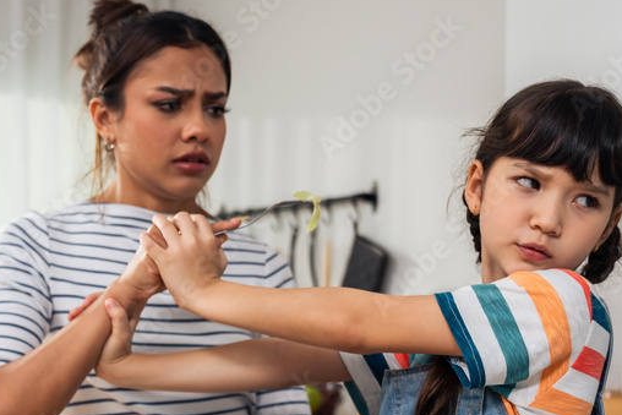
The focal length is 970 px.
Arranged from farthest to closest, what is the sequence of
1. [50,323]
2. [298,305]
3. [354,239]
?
[354,239]
[50,323]
[298,305]

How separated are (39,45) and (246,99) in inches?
29.2

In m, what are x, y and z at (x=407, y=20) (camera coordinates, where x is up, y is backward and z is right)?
(0.54, -2.87, 0.28)

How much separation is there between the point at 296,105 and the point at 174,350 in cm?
213

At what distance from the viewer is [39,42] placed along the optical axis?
3423mm

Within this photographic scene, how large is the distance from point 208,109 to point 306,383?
38cm

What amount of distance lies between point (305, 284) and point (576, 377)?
2123mm

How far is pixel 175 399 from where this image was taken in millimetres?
1115

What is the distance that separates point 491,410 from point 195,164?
511mm

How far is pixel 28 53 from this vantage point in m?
3.39

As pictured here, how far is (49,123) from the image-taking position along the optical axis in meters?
3.39

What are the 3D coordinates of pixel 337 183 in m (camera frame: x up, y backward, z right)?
(0.07, -3.03, 0.08)

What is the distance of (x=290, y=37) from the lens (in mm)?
3290

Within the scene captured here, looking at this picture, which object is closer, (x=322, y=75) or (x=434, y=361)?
(x=434, y=361)

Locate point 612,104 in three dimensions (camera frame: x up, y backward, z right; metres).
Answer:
(0.10, -1.00, 0.31)

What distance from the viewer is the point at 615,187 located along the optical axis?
38.8 inches

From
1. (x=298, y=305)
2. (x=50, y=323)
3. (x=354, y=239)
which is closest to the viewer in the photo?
(x=298, y=305)

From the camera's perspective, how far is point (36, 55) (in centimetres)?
341

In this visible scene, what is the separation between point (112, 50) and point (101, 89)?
0.17ft

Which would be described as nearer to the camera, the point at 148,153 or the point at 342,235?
the point at 148,153

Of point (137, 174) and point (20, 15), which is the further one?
point (20, 15)

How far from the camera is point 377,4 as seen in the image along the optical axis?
117 inches

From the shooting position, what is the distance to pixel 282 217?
3161mm
